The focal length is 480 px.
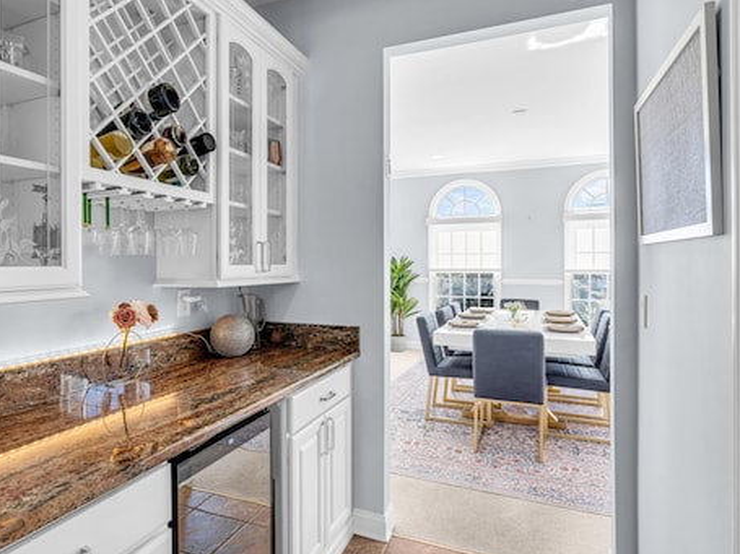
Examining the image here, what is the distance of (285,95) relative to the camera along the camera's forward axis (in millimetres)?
2289

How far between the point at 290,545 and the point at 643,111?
1.93 metres

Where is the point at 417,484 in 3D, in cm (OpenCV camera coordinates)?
(26, 121, 289)

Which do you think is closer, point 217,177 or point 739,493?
point 739,493

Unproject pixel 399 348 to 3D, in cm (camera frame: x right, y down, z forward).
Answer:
(40, 105, 719)

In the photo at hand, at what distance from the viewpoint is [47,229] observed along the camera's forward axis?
1176mm

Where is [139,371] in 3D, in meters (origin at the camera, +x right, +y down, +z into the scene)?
(-0.89, 0.36, 1.78)

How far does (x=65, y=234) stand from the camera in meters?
1.21

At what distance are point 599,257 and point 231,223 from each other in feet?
19.6

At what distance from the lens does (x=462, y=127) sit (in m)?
5.02

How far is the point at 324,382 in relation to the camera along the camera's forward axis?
1995 millimetres

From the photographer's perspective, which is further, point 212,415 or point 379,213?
point 379,213

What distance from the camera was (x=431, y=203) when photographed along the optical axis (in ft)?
24.0

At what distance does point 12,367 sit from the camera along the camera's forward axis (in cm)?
135

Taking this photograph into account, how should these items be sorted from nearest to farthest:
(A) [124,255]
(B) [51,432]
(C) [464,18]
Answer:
(B) [51,432], (A) [124,255], (C) [464,18]

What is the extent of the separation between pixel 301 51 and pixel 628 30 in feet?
4.68

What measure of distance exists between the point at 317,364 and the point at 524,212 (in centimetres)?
563

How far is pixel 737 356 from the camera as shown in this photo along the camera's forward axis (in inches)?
39.0

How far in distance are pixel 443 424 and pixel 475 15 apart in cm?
292

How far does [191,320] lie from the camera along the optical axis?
219cm

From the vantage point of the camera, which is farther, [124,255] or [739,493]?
[124,255]

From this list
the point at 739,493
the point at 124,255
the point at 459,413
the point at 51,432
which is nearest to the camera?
the point at 739,493

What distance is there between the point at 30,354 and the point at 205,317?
90 centimetres
